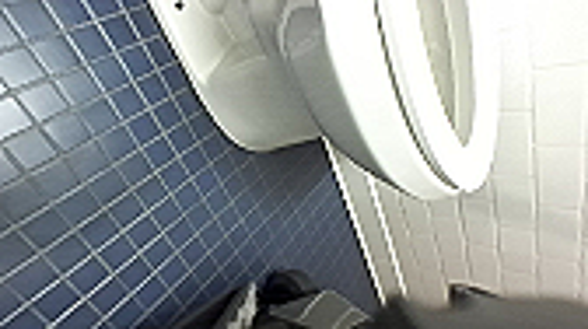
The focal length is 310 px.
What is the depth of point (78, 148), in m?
0.48
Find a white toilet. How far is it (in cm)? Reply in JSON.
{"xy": [365, 75], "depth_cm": 32.7}
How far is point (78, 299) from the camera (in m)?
0.48
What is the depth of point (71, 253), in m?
0.47
